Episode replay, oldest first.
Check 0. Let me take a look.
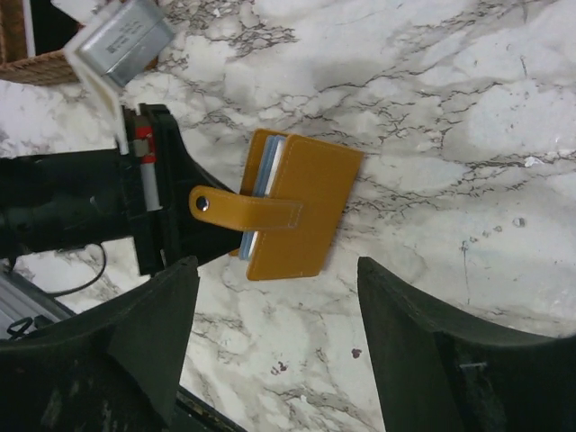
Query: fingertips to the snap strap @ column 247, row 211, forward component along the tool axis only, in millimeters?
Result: Along the tool axis, the snap strap @ column 247, row 211 sits beyond the tool tip by 58 mm.
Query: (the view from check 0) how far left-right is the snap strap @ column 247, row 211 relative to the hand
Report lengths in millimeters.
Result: Lining my fingers up with the snap strap @ column 247, row 211 takes a sideways move of 20 mm to the left.
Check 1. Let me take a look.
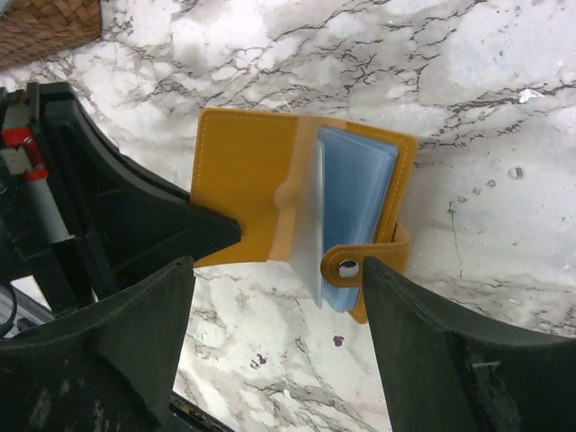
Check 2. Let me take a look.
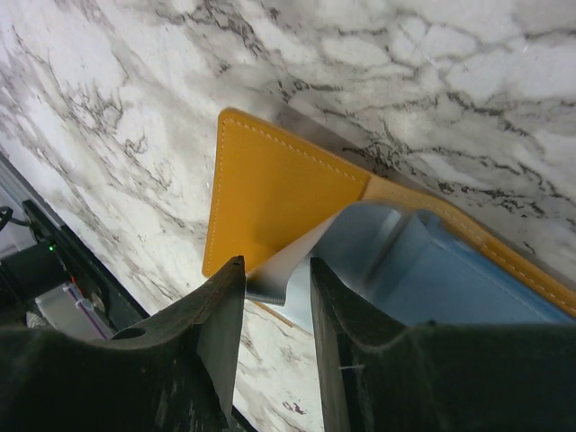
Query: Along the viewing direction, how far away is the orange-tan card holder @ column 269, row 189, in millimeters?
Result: In camera coordinates, the orange-tan card holder @ column 269, row 189 has a depth of 136 mm.
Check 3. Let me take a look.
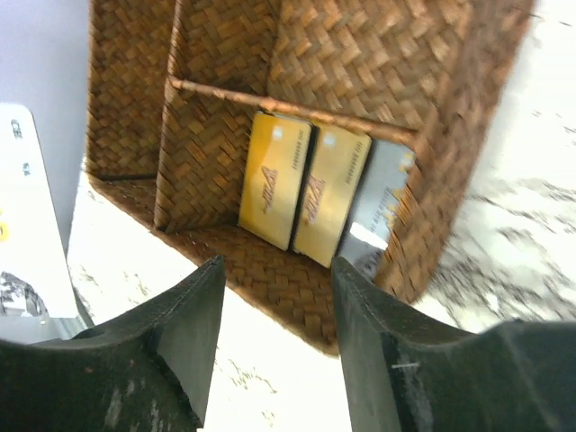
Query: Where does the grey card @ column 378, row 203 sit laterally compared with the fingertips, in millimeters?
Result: The side-to-side move that centers the gripper on the grey card @ column 378, row 203 is 57 mm to the right.
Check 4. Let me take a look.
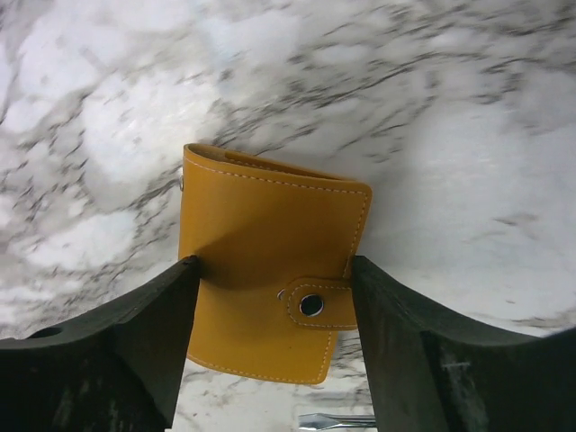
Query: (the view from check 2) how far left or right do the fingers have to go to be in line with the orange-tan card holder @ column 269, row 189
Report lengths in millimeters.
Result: To be in line with the orange-tan card holder @ column 269, row 189, the fingertips should slide 2 mm to the left.
